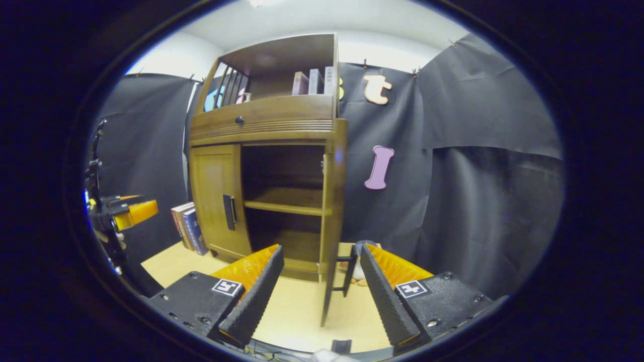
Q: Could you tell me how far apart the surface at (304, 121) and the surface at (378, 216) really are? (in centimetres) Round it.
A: 83cm
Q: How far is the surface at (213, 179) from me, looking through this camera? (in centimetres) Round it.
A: The camera is 49cm from the surface at (213, 179).
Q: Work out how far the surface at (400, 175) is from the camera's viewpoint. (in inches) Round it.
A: About 37in from the camera.
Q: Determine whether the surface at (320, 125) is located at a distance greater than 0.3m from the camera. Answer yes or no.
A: yes
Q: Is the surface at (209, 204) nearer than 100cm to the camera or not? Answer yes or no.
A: yes
